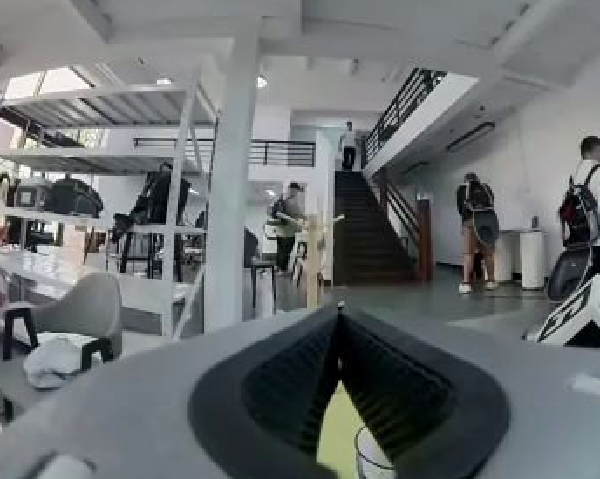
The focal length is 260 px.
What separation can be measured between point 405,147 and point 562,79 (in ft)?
9.82

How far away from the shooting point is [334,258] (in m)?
4.44

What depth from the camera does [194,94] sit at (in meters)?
1.44

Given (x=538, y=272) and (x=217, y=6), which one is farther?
(x=538, y=272)

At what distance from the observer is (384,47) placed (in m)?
1.98

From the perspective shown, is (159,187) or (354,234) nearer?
(159,187)

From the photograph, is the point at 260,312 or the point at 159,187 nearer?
the point at 159,187

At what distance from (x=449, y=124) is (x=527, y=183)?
1.74 meters

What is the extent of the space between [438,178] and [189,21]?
19.144 feet

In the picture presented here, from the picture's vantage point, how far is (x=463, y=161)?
4.63m

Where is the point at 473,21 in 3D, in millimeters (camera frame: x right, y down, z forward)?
(1643, -2040, 1617)

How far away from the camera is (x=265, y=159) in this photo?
7712 millimetres

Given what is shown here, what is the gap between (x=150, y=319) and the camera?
7.336 ft

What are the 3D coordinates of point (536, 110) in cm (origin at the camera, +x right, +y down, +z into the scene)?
(344.8, -174.1, 260.1)

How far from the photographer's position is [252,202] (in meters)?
8.44

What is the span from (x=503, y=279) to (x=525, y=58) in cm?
318.0

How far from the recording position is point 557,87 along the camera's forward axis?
2.03 meters
